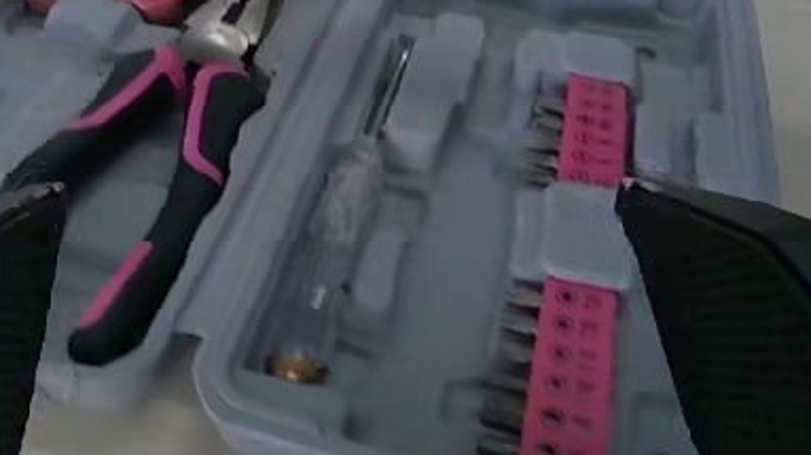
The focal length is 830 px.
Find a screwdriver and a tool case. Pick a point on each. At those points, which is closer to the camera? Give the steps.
Screwdriver: pixel (348, 204), depth ≈ 22.0 cm
Tool case: pixel (507, 22), depth ≈ 29.2 cm
Depths: 22.0 < 29.2
Closer: screwdriver
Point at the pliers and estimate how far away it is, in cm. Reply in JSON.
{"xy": [206, 66], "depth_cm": 25.7}
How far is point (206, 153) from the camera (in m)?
0.233
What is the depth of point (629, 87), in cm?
24.9
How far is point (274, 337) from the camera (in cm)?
19.5
